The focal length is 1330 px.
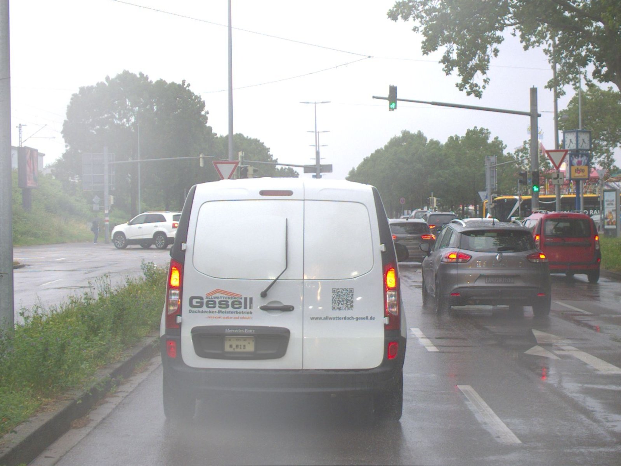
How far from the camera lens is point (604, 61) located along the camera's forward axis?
132ft

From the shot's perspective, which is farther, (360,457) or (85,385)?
(85,385)

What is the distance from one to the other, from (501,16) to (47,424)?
31.0 m

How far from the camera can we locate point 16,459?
24.5ft

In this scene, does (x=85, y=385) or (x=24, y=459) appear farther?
(x=85, y=385)

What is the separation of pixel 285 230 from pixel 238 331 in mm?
740

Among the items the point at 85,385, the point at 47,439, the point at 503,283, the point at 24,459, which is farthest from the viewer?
the point at 503,283

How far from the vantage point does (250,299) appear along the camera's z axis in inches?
349

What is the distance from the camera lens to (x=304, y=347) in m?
8.85

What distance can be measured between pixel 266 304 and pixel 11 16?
3976 mm

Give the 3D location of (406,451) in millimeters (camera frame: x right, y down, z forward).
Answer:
(631, 1430, 8761)

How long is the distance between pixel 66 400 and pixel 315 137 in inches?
106

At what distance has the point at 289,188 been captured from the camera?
8.97m

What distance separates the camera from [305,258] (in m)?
8.86

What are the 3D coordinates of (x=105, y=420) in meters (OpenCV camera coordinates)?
(-1.47, 1.33, 9.53)

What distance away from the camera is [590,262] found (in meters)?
30.0

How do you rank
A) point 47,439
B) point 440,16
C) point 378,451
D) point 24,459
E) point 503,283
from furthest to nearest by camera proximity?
point 440,16 → point 503,283 → point 378,451 → point 47,439 → point 24,459

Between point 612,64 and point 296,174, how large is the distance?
97.4ft

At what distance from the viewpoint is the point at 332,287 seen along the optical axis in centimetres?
888

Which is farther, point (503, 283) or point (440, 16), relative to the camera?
point (440, 16)

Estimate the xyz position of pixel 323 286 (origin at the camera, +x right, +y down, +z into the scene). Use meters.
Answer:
(0.08, 0.36, 8.87)

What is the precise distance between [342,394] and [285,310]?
68 centimetres

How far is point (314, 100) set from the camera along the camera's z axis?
8842 mm
